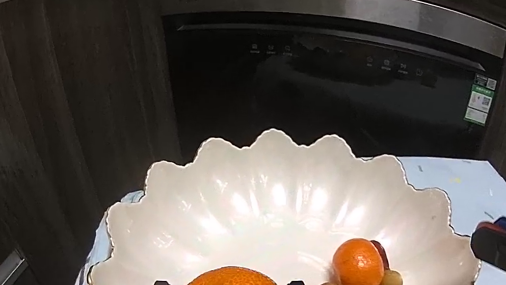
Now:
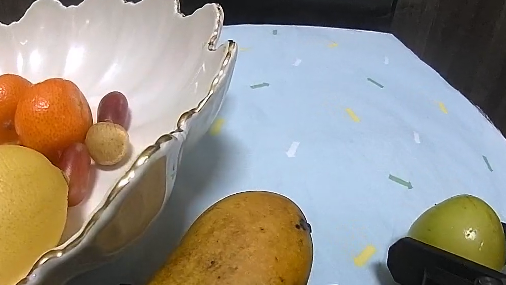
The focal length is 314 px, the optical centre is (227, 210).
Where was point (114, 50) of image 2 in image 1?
[348, 196]
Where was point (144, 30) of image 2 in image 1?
[376, 188]
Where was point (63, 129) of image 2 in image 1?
[376, 278]
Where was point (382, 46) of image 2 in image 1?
[487, 177]
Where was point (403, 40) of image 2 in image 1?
[488, 157]
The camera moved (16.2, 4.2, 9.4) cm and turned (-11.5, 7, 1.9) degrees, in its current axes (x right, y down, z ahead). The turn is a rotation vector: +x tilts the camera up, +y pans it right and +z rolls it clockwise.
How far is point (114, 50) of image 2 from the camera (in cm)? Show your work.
Match in image 1: (348, 196)
Lens distortion: too large to triangulate
Estimated depth ≈ 19.7 cm
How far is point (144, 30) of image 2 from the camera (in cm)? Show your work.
Match in image 1: (376, 188)
Lens distortion: too large to triangulate
Estimated depth ≈ 18.3 cm
